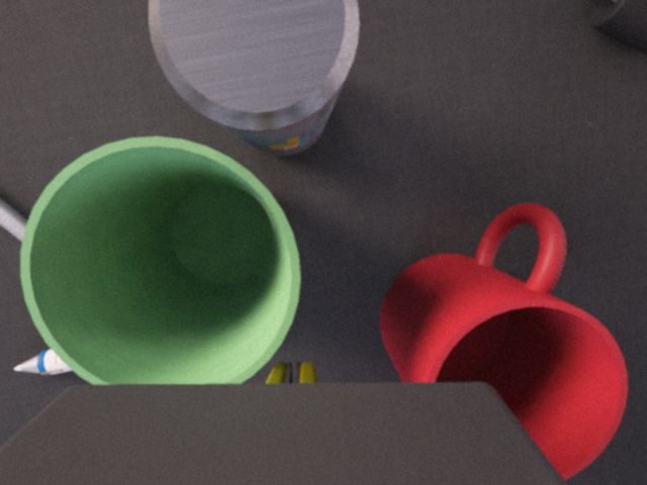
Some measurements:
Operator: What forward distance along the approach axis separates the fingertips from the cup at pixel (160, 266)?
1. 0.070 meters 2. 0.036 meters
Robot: 1
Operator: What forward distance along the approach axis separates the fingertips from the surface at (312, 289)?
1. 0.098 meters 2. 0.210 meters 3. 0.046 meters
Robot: 1
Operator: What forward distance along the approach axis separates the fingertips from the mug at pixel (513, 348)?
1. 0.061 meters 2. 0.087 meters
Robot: 2
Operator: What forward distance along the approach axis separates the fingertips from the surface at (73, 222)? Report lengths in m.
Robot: 0.007 meters.
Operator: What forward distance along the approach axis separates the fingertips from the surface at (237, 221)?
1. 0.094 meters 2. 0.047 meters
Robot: 1
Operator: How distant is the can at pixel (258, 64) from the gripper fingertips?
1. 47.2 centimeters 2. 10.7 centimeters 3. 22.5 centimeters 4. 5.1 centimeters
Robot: 2
